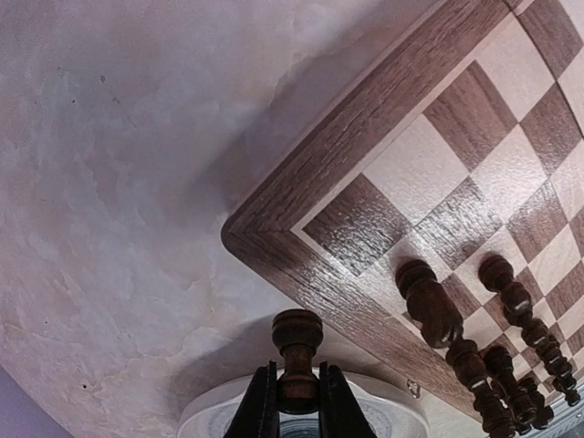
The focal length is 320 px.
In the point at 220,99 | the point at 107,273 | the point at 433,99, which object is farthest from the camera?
the point at 107,273

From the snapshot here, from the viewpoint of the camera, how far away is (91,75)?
117mm

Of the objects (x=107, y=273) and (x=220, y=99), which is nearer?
(x=220, y=99)

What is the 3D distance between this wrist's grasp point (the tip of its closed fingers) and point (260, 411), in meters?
0.031

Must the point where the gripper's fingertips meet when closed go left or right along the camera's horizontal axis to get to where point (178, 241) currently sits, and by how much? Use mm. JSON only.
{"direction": "left", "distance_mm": 57}

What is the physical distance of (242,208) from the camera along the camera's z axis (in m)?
0.118

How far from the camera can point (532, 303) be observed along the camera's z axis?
133 mm

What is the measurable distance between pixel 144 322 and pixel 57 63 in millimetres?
150

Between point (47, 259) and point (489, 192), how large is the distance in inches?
9.21

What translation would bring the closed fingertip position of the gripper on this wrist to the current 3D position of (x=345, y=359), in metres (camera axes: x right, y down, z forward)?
(0.029, 0.031, 0.081)

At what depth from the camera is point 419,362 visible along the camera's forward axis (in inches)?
5.81

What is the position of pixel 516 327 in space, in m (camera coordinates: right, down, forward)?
(0.121, 0.058, 0.138)

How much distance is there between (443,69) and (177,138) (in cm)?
10.8

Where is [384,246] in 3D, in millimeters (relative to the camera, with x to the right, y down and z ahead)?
(35, 11, 121)

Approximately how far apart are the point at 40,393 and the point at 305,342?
322 mm

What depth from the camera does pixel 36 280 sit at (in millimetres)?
163

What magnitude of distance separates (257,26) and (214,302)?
0.133 meters

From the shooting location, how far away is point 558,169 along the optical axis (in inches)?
4.13

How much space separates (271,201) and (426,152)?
5.8 cm

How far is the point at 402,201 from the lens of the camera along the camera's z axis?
0.372ft

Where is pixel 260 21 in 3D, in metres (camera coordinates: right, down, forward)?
(-0.013, -0.078, 0.111)

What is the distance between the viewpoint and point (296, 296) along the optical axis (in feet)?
0.428

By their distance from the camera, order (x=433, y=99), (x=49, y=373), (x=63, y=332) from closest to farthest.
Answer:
(x=433, y=99) < (x=63, y=332) < (x=49, y=373)

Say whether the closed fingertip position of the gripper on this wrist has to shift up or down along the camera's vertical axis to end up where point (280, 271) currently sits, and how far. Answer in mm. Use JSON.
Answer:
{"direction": "up", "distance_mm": 30}

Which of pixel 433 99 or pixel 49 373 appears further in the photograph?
pixel 49 373

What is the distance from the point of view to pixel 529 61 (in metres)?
0.089

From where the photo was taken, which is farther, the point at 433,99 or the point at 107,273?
the point at 107,273
